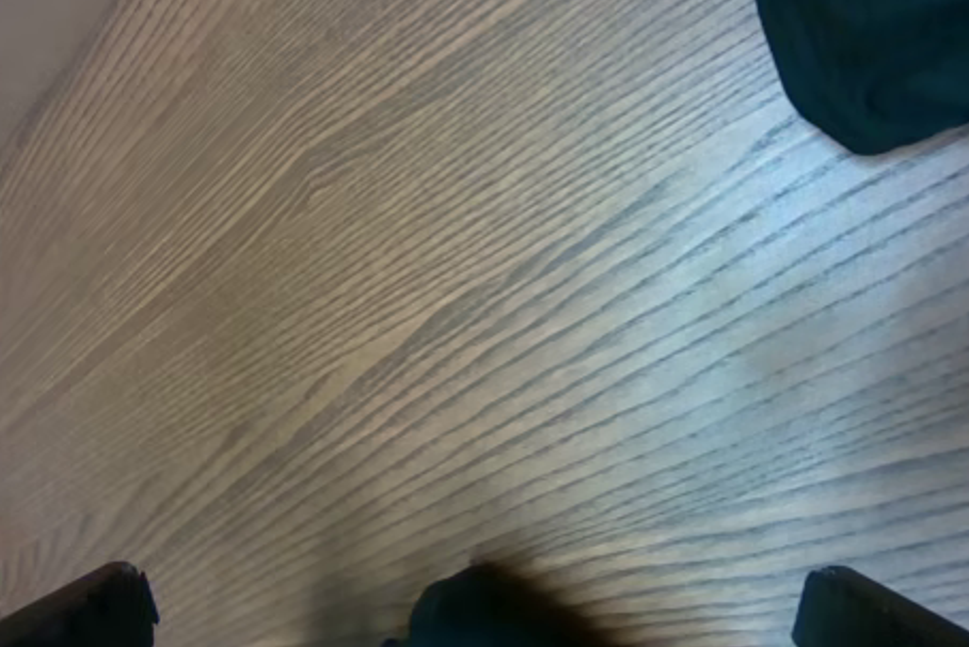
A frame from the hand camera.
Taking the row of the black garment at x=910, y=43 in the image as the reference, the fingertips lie below it.
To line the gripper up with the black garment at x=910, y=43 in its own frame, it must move 2.7 inches up.
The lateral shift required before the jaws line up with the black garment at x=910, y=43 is 4.7 inches to the right.
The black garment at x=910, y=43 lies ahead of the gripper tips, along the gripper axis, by 5.4 inches.
